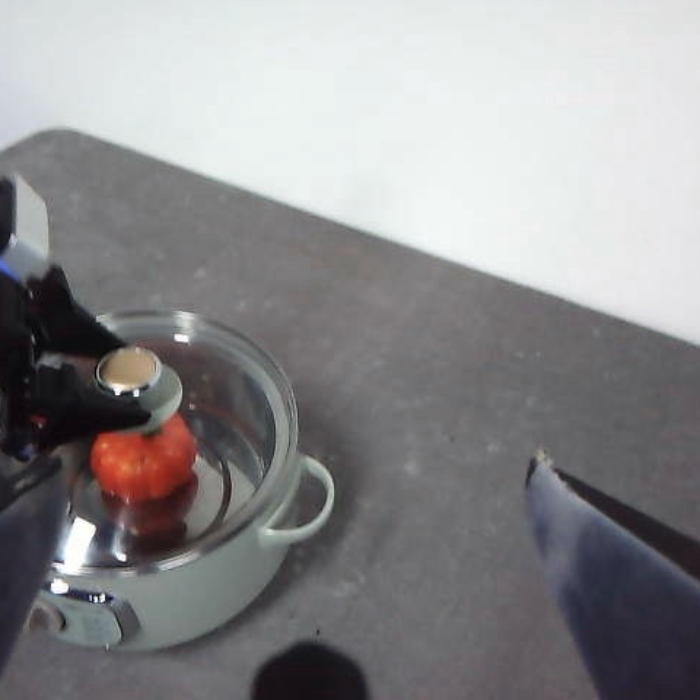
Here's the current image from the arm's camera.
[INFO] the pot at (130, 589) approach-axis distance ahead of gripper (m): 0.21
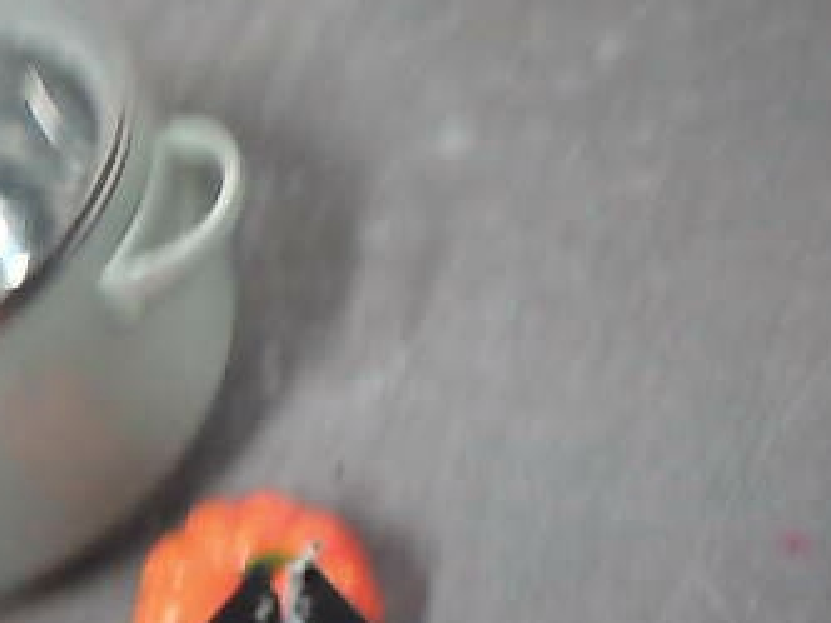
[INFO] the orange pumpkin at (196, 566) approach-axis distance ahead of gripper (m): 0.20
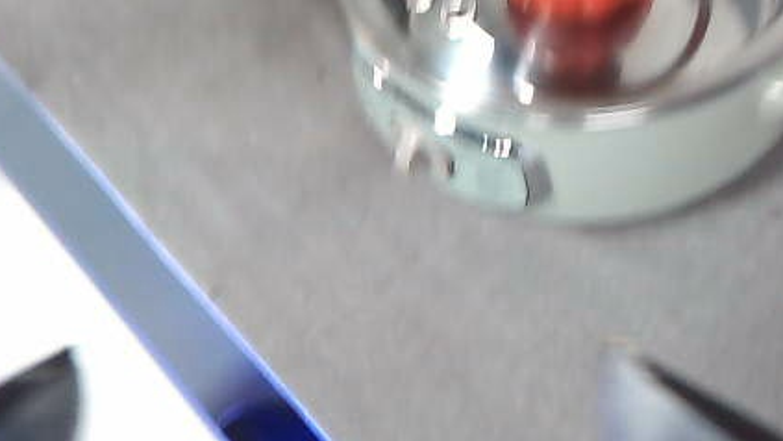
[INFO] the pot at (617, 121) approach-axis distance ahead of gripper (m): 0.21
